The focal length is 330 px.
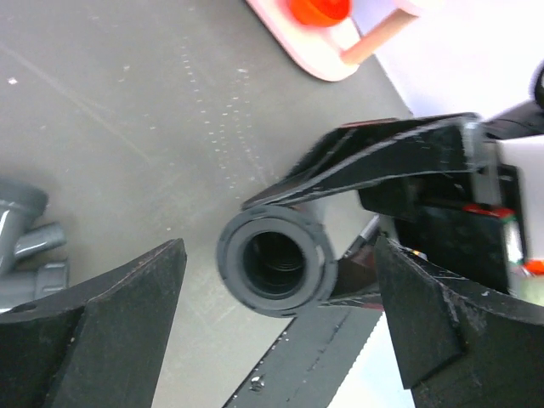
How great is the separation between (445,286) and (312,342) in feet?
1.294

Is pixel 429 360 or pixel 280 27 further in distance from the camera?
pixel 280 27

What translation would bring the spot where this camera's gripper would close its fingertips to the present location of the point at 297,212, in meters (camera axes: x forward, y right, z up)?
(0.029, 0.010, 0.015)

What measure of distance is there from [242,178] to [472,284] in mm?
372

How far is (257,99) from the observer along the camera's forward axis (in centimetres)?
48.9

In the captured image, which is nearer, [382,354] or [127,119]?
[127,119]

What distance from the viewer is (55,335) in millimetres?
66

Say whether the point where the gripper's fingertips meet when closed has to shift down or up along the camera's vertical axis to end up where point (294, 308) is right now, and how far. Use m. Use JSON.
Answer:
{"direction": "down", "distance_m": 0.042}

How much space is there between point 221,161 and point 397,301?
347 millimetres

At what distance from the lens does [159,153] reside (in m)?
0.392

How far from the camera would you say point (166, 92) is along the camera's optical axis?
0.413 m

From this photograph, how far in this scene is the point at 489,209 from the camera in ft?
0.500

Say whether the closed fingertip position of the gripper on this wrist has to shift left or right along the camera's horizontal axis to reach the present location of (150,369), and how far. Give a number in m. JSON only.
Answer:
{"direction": "left", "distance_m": 0.044}

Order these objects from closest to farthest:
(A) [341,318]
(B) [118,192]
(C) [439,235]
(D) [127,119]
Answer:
(C) [439,235] → (B) [118,192] → (D) [127,119] → (A) [341,318]

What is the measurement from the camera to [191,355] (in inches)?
14.24

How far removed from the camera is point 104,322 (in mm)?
84

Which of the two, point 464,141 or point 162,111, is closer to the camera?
point 464,141

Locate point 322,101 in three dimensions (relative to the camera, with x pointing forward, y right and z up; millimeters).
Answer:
(564, 79, 175)

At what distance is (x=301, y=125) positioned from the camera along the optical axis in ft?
1.727

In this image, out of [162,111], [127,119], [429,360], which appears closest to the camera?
[429,360]

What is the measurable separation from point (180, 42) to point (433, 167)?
1.343 feet

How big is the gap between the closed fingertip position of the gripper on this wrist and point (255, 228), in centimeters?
3.9

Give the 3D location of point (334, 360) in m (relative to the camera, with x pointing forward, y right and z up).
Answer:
(0.458, 0.081, -0.217)

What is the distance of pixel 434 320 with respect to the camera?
0.090 meters

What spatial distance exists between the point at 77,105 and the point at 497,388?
413 mm

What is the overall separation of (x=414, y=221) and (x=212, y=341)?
0.925 ft

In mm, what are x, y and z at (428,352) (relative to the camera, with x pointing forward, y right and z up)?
(94, 44, -42)
